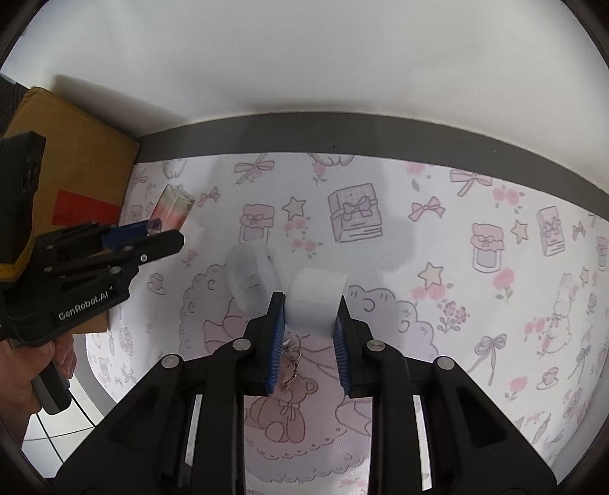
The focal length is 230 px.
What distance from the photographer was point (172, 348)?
0.714 ft

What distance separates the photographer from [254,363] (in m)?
0.067

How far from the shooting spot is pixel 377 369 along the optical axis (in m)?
0.064

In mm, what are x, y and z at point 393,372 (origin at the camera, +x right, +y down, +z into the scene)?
(25, 36, 58)

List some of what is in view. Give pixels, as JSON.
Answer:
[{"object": "white frosted cup", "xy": [315, 302]}, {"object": "brown cardboard box", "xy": [76, 152]}, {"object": "small metal keychain", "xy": [295, 363]}]

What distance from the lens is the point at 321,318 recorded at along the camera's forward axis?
10.3 cm

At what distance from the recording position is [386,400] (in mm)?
48

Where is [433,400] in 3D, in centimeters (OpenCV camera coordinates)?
(3.8, 4.5, 5.2)

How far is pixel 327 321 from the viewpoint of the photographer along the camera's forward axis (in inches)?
4.04

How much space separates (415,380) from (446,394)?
0.013 m

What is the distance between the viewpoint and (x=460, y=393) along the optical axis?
48 mm

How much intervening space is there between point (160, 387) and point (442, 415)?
7.9cm

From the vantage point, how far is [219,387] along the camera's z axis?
2.02 inches
